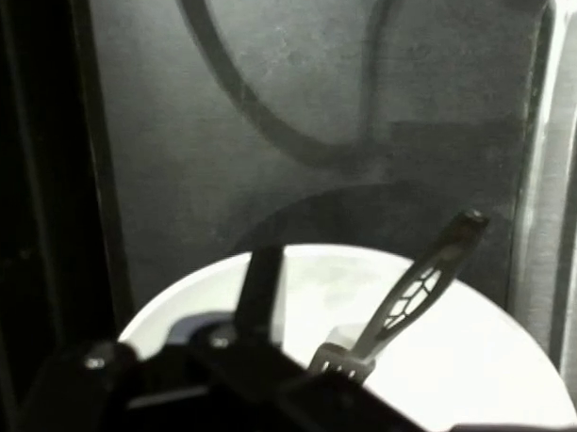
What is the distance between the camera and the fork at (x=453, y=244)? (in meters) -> Approximately 0.195 meters
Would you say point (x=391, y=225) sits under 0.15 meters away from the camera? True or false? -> False
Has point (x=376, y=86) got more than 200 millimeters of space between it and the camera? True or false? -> True
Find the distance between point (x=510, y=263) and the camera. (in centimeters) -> Approximately 29.2 centimeters
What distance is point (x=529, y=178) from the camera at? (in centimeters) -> Approximately 27.5 centimeters
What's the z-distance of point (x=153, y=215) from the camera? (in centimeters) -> Approximately 31.0 centimeters
